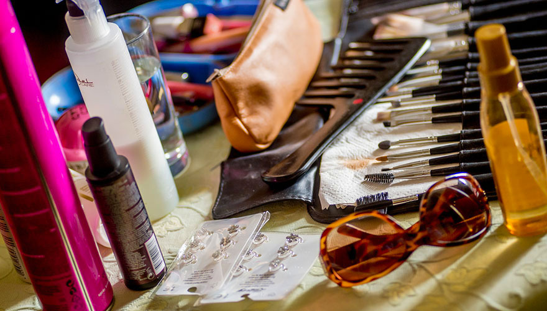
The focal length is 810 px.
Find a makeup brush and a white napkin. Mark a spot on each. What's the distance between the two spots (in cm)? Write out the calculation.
Makeup brush: pixel (416, 199), depth ≈ 62.7 cm
White napkin: pixel (364, 155), depth ≈ 69.9 cm
Offset across the image ≈ 4.7 cm
Depth offset = 69.9 - 62.7 = 7.2 cm
Distance = √(offset across the image² + depth offset²) = √(4.7² + 7.2²) = 8.6 cm
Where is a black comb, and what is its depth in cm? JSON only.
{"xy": [348, 105], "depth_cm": 75.5}
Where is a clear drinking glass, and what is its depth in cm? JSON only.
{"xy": [153, 86], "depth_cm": 72.2}
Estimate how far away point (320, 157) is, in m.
0.710
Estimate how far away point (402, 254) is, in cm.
58.5
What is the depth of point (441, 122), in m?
0.703
